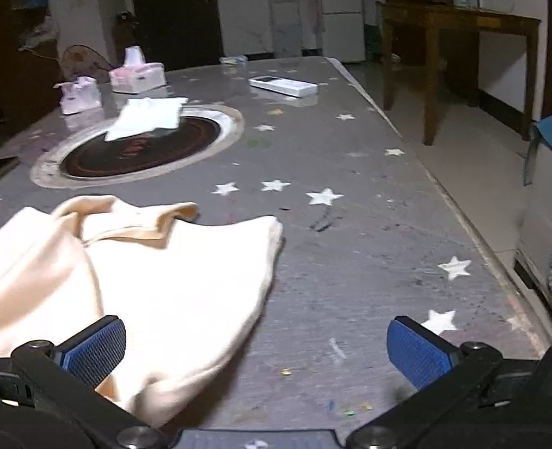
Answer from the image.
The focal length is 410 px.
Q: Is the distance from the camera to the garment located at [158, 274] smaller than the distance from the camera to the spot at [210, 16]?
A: Yes
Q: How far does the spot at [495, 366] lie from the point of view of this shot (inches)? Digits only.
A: 3.1
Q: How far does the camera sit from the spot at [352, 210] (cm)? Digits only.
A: 33.0
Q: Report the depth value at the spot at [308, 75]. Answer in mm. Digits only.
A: 816
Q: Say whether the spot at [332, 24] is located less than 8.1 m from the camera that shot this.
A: Yes
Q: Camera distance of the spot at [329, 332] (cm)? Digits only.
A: 22.0
